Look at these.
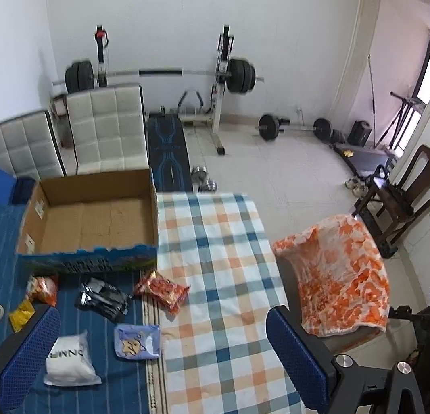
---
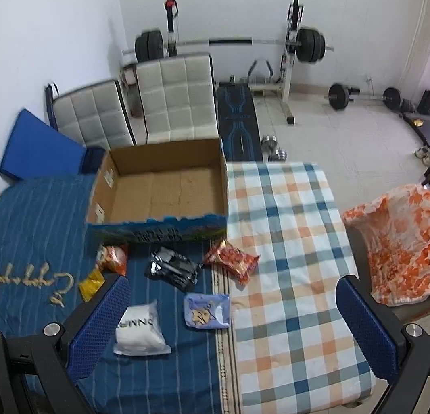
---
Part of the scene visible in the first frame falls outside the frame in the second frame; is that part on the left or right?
right

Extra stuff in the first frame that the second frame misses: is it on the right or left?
right

